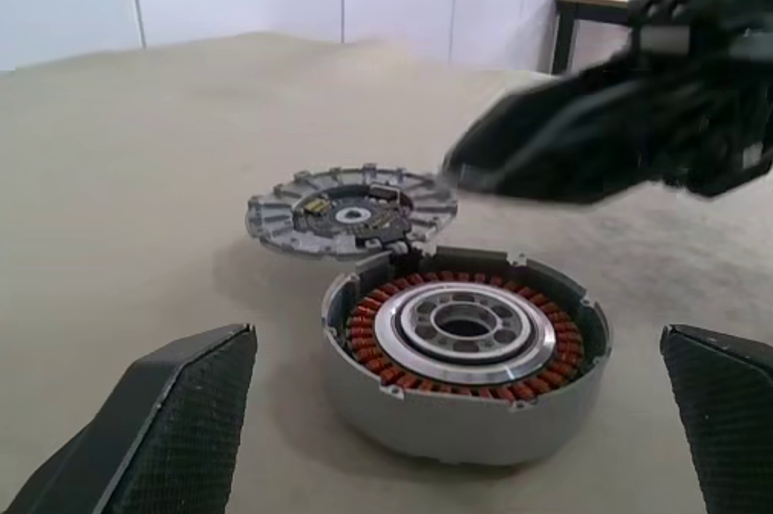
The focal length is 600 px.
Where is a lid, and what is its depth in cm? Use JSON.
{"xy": [337, 213], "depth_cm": 28.4}
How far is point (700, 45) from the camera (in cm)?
17.9
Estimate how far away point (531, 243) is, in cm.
31.4
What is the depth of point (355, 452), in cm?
18.7
